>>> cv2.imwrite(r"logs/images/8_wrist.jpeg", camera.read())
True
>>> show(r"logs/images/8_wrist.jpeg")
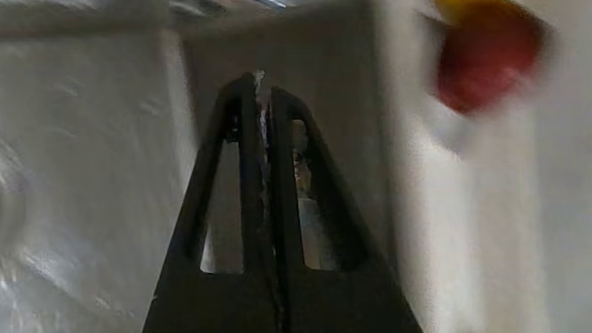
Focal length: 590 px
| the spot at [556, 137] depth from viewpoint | 54.3 cm |
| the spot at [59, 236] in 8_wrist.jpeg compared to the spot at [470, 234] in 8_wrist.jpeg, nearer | the spot at [59, 236] in 8_wrist.jpeg |
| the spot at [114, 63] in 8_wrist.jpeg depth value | 50.8 cm |
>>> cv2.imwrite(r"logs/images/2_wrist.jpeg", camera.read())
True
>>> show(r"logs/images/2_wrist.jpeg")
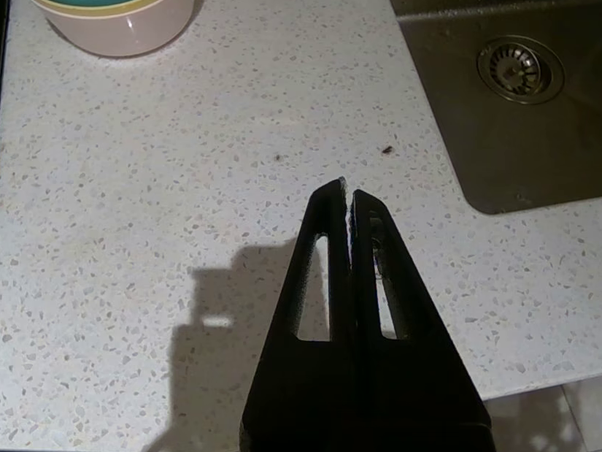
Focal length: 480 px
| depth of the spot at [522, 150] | 60.1 cm |
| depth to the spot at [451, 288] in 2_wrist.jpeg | 28.1 cm |
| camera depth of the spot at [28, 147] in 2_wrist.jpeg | 31.8 cm |
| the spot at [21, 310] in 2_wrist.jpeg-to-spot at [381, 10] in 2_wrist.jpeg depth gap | 10.5 cm |
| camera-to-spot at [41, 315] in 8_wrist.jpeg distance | 45.3 cm |
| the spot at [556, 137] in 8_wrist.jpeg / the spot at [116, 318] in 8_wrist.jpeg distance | 41.1 cm |
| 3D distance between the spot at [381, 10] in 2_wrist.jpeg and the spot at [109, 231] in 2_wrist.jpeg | 26.8 cm |
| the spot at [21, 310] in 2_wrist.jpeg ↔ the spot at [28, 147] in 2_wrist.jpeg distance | 11.5 cm |
